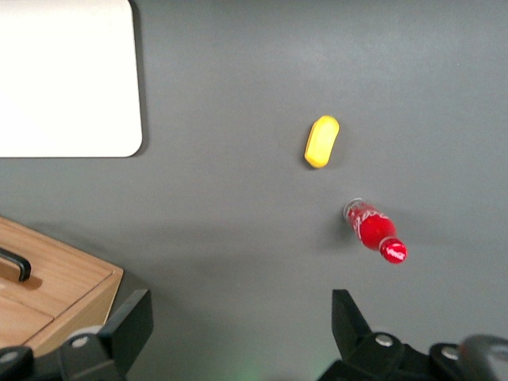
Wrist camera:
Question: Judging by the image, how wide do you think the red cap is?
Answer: 3.2 centimetres

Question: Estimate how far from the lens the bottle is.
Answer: 40.7 centimetres

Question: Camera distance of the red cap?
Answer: 36.1 centimetres

